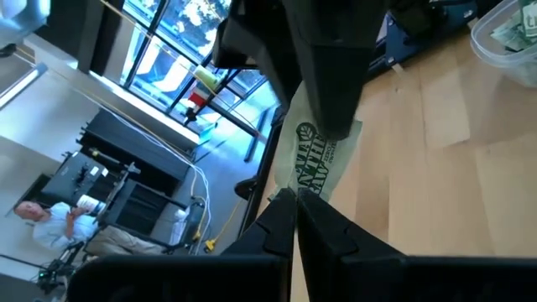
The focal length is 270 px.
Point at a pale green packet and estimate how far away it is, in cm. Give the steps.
Location: (316, 161)
Edges: (279, 137), (349, 161)
Size in the image = sqrt((349 - 279)^2 + (161 - 137)^2) = 74 px
Real size: about 3.5 cm
Depth = focal length * real size / size in the image = 270 * 3.5 / 74 = 12.8 cm
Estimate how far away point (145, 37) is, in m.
3.710
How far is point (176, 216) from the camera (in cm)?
330.0
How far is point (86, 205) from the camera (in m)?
2.612
